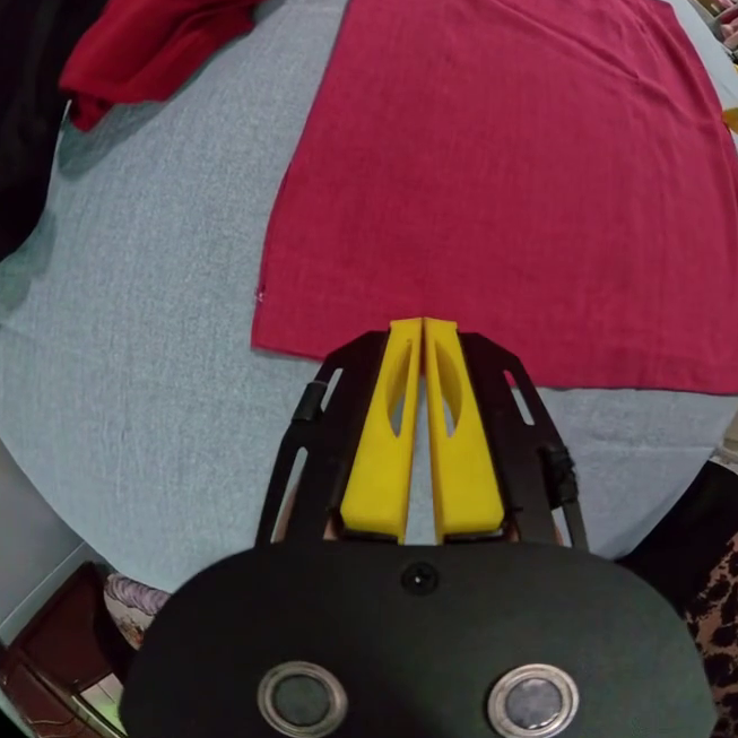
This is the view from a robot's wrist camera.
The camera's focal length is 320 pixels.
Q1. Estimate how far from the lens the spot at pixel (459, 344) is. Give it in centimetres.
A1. 10.6

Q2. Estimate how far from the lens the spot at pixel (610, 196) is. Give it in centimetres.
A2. 15.8

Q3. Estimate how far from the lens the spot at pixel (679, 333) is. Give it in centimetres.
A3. 17.5

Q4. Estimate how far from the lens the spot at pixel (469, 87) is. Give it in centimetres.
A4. 14.4

